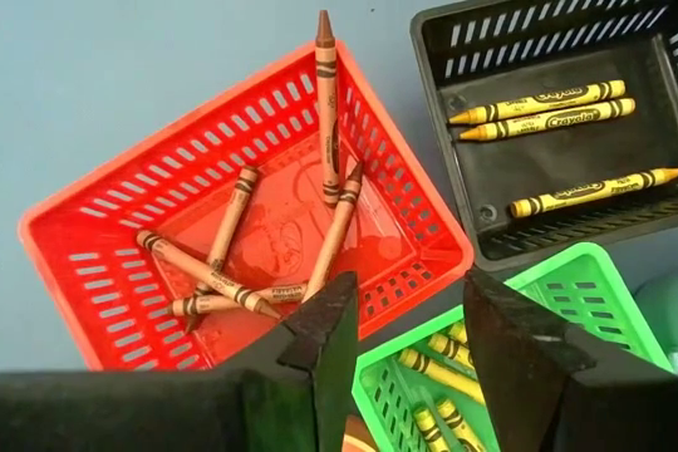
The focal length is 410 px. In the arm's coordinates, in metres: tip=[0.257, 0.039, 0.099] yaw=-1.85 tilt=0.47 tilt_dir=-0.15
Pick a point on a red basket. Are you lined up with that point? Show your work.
Red basket: pixel (158, 190)
Spot straight below the gripper: (407, 284)
Gap right in the picture ≈ -0.116 m
Gap up in the picture ≈ 0.043 m
Picture right, in the arm's axes = (cos(yaw), sin(yaw)) = (cos(-1.85), sin(-1.85)) = (-0.276, -0.961)
Picture up, in the arm's axes = (-sin(yaw), cos(yaw)) = (0.961, -0.276)
Move = gap right * picture right + gap up * picture up = -0.116 * (-0.276, -0.961) + 0.043 * (0.961, -0.276) = (0.073, 0.100) m
Target = tip + move = (0.257, 0.039) + (0.073, 0.100) = (0.330, 0.139) m
Length of the move = sqrt(0.073^2 + 0.100^2) = 0.124 m
Lined up (within 0.02 m)? 0.124 >= 0.02, so no
